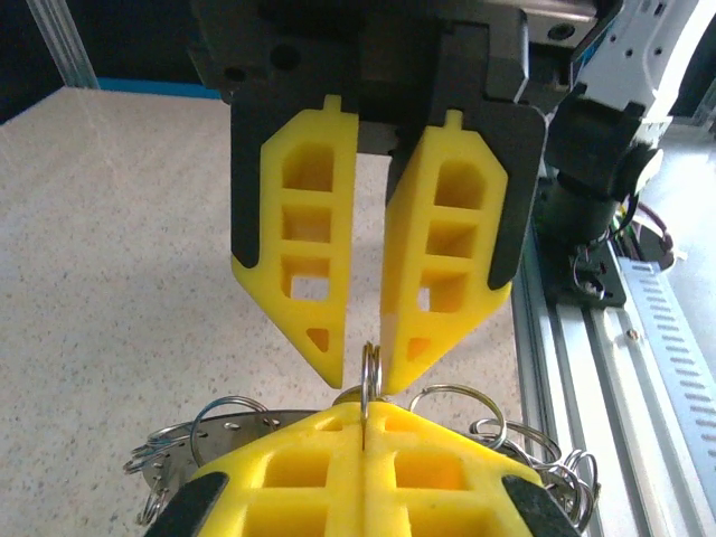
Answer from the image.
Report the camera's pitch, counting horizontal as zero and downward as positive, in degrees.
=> 45
